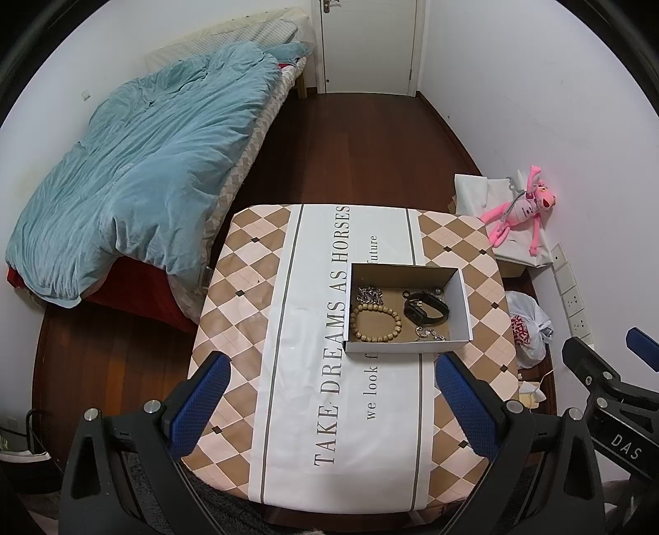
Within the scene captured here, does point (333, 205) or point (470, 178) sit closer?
point (333, 205)

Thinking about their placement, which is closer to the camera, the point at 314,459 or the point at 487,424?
the point at 487,424

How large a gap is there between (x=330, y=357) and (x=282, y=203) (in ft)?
3.092

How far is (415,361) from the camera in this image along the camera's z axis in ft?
1.183

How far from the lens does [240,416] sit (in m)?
0.325

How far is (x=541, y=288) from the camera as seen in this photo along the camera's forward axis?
73.5cm

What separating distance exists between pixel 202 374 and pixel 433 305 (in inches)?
15.01

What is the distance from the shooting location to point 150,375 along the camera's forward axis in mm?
758

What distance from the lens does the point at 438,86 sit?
138.5 centimetres

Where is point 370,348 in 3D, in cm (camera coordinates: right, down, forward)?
(5.4, 9.4, 33.4)

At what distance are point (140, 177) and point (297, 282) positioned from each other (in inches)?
15.78

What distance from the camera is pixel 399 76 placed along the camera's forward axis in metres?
1.665

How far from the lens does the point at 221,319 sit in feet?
1.323

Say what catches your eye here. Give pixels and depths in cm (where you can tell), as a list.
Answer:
- wooden bead bracelet (376, 323)
- pink plush toy (523, 206): 70.1 cm
- blue duvet (144, 165): 39.4 cm
- black watch band (426, 311)
- shallow cardboard box (463, 301): 33.1 cm

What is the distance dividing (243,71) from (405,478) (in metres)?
1.512

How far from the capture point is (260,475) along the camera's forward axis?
0.279 m

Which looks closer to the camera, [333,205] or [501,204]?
[333,205]

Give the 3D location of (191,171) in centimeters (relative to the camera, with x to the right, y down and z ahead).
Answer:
(-28.9, -22.4, 43.3)
